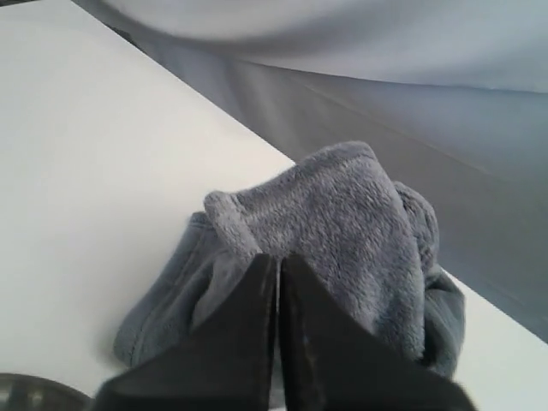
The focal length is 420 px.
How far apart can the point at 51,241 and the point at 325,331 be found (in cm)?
38.6

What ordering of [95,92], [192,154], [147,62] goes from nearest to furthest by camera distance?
[192,154]
[95,92]
[147,62]

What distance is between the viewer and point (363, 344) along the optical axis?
71mm

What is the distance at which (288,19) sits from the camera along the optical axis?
0.90 metres

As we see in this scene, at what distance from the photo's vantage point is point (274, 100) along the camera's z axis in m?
1.07

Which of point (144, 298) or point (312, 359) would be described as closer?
point (312, 359)

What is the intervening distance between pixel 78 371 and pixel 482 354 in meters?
0.34

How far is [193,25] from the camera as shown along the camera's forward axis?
43.30 inches

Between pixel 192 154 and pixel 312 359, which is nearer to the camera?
pixel 312 359

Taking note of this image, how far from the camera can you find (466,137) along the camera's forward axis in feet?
2.65

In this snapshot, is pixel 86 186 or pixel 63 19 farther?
pixel 63 19

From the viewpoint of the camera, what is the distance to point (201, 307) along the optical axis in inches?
12.61

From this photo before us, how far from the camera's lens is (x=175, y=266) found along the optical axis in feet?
1.26

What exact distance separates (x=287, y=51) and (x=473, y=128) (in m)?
0.43

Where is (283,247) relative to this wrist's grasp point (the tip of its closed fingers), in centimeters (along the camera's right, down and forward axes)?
(0.5, 0.4, 14.6)

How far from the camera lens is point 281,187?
0.919 feet

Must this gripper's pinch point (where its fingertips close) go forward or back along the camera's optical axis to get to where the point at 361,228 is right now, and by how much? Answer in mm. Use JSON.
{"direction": "forward", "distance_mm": 133}

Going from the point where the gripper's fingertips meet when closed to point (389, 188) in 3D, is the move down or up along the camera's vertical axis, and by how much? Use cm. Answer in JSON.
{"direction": "up", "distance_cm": 3.3}

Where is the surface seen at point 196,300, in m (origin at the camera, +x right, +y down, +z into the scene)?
(-0.061, 0.089, 0.335)

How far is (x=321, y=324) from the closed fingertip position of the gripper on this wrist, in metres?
0.04

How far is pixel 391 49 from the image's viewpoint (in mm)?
813

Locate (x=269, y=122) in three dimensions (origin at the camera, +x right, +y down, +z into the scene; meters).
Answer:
(-0.011, -0.174, 1.106)

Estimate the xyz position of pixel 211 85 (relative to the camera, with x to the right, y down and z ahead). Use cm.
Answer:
(-17.3, -28.9, 118.5)

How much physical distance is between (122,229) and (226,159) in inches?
6.09

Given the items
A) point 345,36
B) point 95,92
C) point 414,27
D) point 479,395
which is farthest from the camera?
point 345,36

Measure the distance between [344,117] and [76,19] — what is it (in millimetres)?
561

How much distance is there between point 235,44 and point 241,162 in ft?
2.04
